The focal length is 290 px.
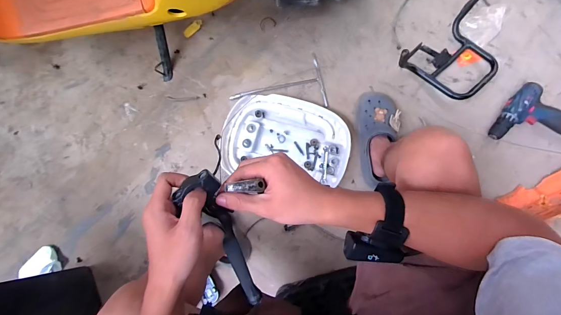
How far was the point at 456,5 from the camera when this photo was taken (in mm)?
860

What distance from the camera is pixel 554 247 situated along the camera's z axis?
262 mm

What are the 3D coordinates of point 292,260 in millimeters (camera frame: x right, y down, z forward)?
(32, 280, 780)

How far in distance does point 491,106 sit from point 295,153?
57.2 centimetres

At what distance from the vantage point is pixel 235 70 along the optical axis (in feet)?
2.873

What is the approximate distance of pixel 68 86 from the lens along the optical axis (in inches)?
34.56

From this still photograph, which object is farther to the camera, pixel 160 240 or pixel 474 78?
pixel 474 78

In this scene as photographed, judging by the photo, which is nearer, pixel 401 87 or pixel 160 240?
pixel 160 240

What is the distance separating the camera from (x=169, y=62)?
87.0 centimetres

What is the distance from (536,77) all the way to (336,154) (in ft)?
2.001

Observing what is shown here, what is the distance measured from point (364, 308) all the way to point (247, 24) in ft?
2.723

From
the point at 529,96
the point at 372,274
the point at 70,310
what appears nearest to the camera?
the point at 372,274

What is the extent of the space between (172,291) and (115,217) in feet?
2.047

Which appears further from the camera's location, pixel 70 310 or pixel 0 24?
pixel 0 24

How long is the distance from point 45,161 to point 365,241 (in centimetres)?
91.7

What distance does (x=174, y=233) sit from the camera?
0.977ft

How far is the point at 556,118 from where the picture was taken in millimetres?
738

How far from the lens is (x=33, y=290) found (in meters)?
0.602

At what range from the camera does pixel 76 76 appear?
0.906 meters

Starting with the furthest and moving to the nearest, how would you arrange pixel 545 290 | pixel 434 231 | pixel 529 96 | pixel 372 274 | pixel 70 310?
1. pixel 529 96
2. pixel 70 310
3. pixel 372 274
4. pixel 434 231
5. pixel 545 290

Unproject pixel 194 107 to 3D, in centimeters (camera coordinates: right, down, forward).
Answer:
(-26.0, -15.1, 87.3)

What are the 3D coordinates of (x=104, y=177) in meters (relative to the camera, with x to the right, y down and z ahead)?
(-0.505, 0.058, 0.834)

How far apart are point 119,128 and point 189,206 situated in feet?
2.272
